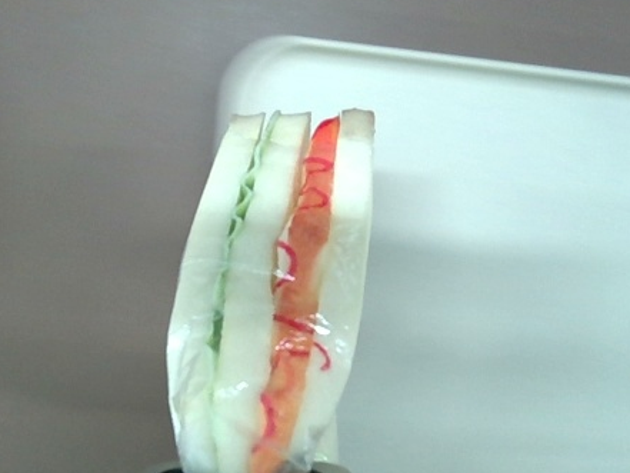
Using depth, how far is point (397, 332) from point (353, 47)? Answer in a sentence.
The distance is about 15.5 centimeters.
Using depth, how far is point (343, 65) from point (43, 52)? Answer in a sentence.
The distance is about 15.7 centimeters.
Using depth, how far is point (537, 153) from point (222, 383)? Answer in a sentence.
The distance is about 24.0 centimeters.
Where along the depth axis is point (537, 153), counting from the camera? Tell me briefly.
Maybe 29.6 centimeters.
How far is point (43, 52) from me, looking through this camera? Answer in a sentence.
It's about 29.0 centimeters away.
How far into the scene is point (343, 65), counting from the camera? Tell me briefly.
Maybe 28.8 centimeters.
